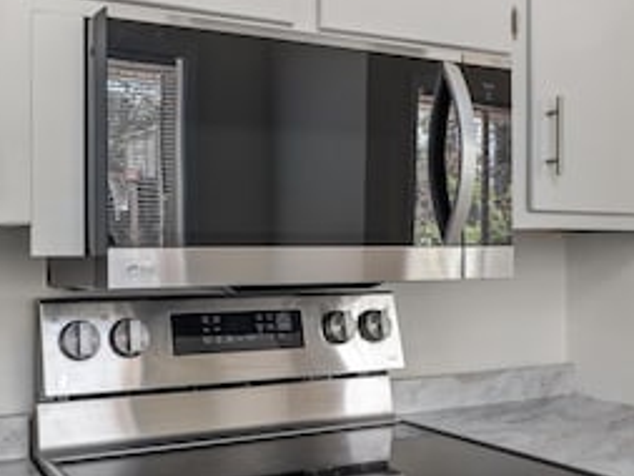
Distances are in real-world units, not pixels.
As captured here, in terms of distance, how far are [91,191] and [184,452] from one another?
0.56 metres

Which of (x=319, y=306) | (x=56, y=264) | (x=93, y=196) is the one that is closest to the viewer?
(x=93, y=196)

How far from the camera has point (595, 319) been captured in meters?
2.19

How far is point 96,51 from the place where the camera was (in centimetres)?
116

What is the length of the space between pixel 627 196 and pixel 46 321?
1.30 metres

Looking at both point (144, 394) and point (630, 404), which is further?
point (630, 404)

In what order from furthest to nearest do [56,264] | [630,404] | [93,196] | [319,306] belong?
[630,404] → [319,306] → [56,264] → [93,196]

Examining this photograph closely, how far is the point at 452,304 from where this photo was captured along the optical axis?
2.03m

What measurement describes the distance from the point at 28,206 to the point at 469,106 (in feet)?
2.51

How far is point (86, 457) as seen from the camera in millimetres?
1379

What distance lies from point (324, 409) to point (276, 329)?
0.65ft

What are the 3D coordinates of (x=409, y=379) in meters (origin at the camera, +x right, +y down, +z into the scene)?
(0.21, 0.33, 1.91)

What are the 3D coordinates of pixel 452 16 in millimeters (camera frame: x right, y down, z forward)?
(257, -435, 1623)

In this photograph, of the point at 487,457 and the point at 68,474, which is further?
the point at 487,457

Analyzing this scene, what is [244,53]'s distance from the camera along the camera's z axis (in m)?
1.23

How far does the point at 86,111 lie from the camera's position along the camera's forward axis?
4.02ft

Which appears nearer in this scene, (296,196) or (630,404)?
(296,196)

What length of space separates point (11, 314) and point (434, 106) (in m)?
0.86

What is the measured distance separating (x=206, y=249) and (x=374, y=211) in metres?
0.33

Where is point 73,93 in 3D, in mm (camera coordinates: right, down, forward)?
(-387, -227, 1223)

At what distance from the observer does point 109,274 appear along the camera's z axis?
3.67 ft

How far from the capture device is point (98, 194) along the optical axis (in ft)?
3.70

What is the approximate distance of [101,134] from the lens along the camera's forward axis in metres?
1.13
